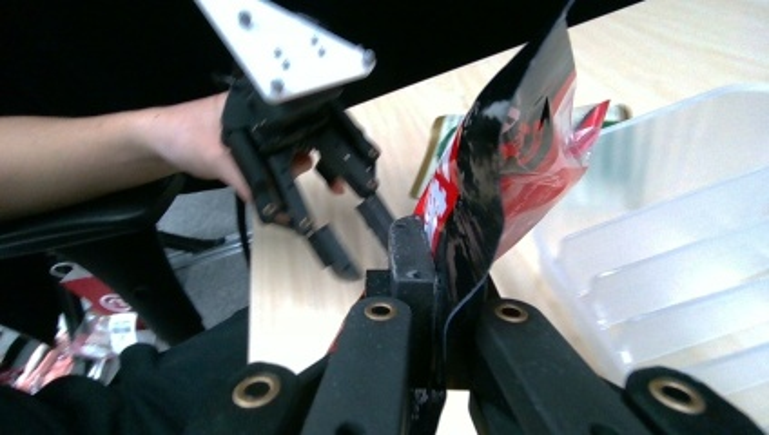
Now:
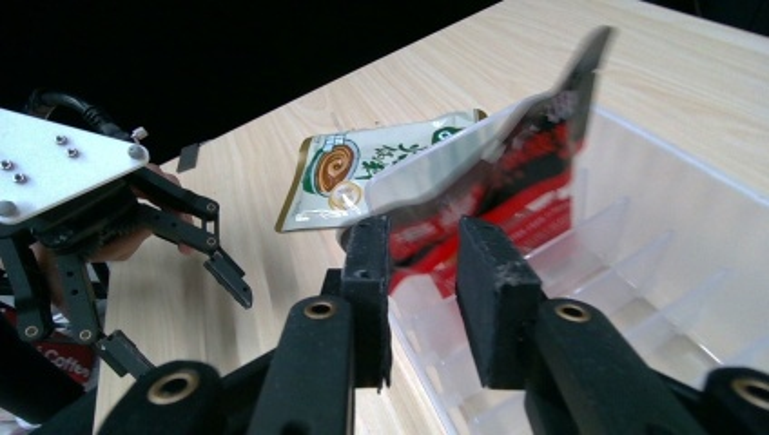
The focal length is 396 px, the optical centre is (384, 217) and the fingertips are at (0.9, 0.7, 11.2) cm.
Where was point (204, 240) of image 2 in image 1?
[366, 180]
